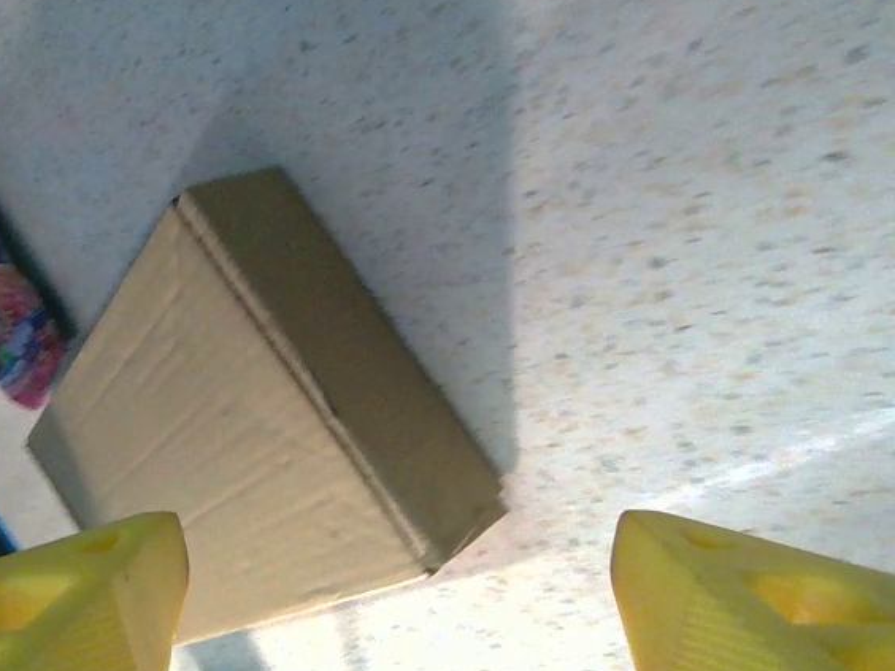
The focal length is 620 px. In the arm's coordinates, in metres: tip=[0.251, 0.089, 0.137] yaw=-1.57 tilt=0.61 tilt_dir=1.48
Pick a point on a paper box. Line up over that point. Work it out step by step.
Paper box: pixel (245, 437)
Where the gripper would land: (635, 287)
Gap right in the picture: about -0.126 m
Gap up in the picture: about -0.072 m
Picture right, in the arm's axes = (cos(yaw), sin(yaw)) = (cos(-1.57), sin(-1.57)) = (0.001, -1.000)
Picture up, in the arm's axes = (-sin(yaw), cos(yaw)) = (1.000, 0.001)
Move = gap right * picture right + gap up * picture up = -0.126 * (0.001, -1.000) + (-0.072) * (1.000, 0.001) = (-0.072, 0.126) m
Target = tip + move = (0.251, 0.089) + (-0.072, 0.126) = (0.179, 0.215) m
Distance to move = sqrt((-0.072)^2 + 0.126^2) = 0.145 m
Lined up before moving (within 0.02 m)? 0.145 >= 0.02, so no
